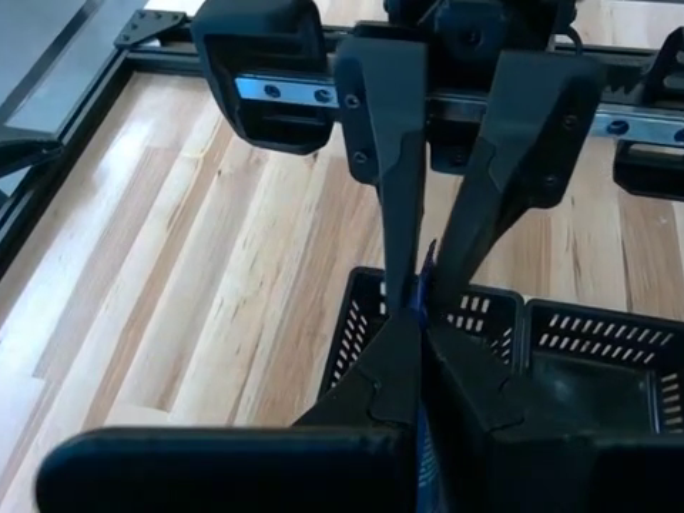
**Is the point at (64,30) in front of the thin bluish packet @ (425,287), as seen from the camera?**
no

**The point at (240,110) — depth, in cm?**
18.4 cm

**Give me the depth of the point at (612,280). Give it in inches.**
13.2 in

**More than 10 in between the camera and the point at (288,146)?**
no

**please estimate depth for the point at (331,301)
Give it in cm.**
35.4 cm

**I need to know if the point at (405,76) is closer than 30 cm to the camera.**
yes

